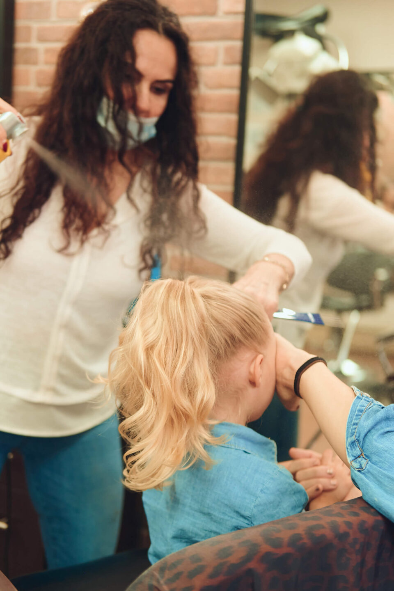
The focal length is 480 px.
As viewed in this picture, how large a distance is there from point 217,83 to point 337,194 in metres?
0.42

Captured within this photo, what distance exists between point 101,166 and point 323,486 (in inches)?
36.7

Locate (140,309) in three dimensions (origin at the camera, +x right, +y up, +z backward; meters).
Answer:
(-0.10, -0.03, -0.90)

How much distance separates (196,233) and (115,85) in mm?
409

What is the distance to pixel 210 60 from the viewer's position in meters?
1.24

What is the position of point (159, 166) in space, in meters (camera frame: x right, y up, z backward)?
(-0.10, 0.34, -1.26)

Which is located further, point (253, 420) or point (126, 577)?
point (126, 577)

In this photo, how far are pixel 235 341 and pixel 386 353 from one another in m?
0.53

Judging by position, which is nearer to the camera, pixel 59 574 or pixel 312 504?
pixel 312 504

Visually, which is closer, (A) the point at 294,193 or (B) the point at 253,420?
(B) the point at 253,420

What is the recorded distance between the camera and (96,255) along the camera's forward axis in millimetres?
1228

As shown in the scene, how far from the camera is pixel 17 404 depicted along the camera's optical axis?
48.3 inches

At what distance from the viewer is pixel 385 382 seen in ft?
4.07

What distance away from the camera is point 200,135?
4.18 ft

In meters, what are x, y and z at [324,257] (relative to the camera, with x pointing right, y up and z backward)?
(0.33, 0.10, -1.25)

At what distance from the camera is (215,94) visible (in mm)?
1263

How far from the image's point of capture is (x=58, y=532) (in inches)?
52.5

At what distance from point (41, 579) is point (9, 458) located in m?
0.35

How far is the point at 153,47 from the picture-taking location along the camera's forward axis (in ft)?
3.73

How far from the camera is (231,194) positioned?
129cm

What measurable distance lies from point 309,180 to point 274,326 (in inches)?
15.0
